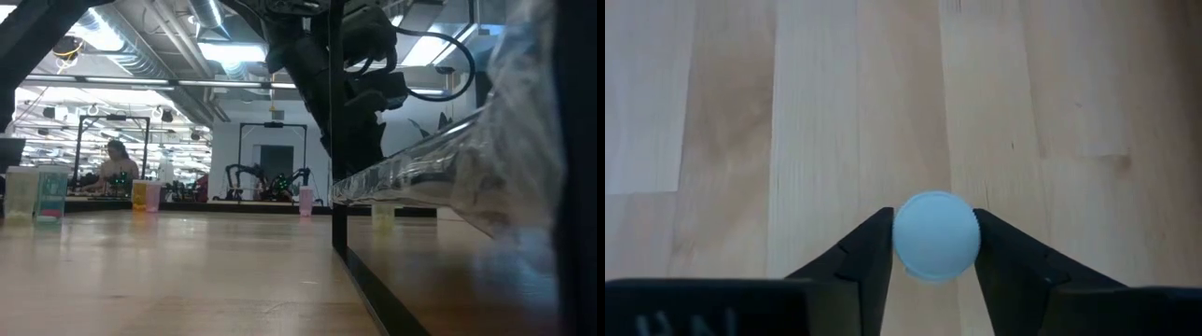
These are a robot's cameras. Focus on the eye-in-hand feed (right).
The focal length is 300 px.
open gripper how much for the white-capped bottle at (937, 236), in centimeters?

2.6 centimeters

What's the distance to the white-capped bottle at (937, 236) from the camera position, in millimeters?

90 millimeters

